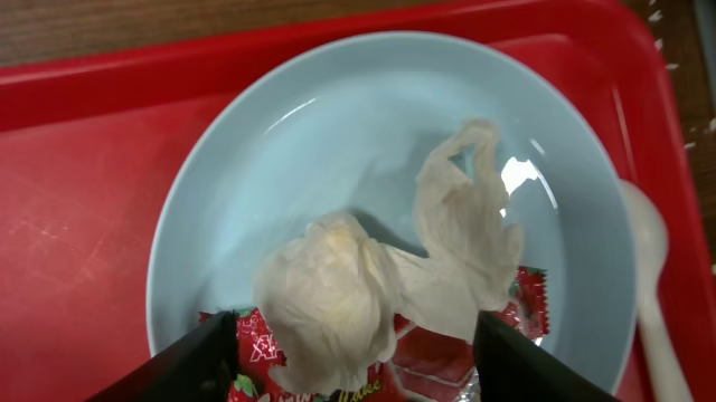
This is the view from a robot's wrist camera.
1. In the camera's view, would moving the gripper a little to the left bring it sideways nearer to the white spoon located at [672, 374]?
no
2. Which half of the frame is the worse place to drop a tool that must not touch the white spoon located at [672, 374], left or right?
right
